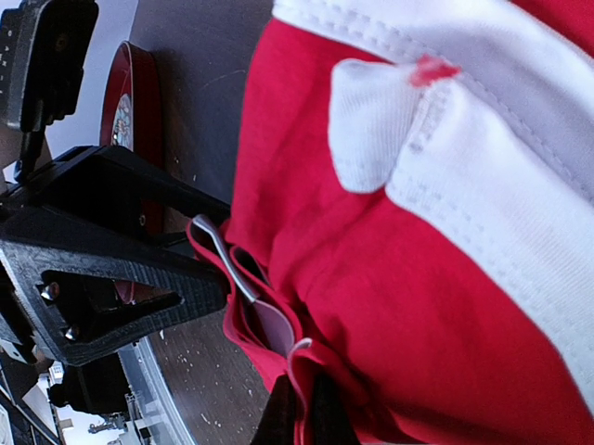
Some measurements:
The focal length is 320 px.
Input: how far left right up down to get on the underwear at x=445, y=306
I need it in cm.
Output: 3.2 to the right, 4.2 up
